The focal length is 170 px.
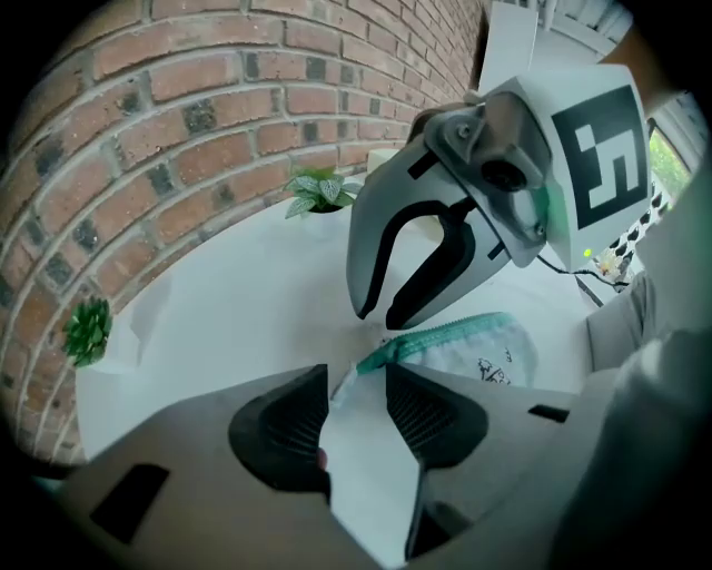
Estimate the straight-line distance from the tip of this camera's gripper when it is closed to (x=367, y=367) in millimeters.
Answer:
11

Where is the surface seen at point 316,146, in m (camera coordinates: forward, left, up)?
(0.267, 0.079, 0.265)

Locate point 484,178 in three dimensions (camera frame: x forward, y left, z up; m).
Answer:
(0.069, -0.068, 0.056)

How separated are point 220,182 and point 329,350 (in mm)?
273

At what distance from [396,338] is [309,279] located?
106 millimetres

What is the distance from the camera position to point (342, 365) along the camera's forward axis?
12.5 cm

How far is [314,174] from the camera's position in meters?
0.17

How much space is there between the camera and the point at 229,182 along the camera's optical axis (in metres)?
0.19

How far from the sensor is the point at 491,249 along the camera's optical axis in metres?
0.10

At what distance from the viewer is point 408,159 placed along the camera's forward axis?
0.276ft

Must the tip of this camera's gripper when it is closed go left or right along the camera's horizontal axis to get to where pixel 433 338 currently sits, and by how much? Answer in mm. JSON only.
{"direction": "right", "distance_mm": 51}

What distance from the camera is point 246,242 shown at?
0.21m

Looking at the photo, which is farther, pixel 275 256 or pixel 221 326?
pixel 275 256

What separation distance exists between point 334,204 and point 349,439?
0.688ft

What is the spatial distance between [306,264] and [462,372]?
180 mm

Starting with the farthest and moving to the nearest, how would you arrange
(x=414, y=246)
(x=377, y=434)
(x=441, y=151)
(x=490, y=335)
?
(x=414, y=246) > (x=490, y=335) > (x=377, y=434) > (x=441, y=151)

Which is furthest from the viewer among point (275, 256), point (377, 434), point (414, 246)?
point (414, 246)

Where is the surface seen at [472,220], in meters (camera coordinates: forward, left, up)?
(0.095, -0.076, 0.042)

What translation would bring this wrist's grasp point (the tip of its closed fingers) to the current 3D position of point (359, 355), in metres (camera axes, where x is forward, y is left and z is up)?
(0.021, 0.006, -0.005)

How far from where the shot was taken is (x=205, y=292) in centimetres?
15.5

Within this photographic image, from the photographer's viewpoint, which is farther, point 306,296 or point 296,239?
point 296,239

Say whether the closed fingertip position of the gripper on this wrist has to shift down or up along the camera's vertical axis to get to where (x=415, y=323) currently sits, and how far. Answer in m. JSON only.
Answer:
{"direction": "up", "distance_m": 0.022}

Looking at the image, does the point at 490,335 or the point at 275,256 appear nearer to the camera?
the point at 490,335

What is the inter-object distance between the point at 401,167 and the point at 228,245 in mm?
242

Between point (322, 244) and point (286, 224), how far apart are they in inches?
3.06

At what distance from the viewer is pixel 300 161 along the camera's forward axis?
26.5cm

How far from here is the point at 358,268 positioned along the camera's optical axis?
0.380 feet
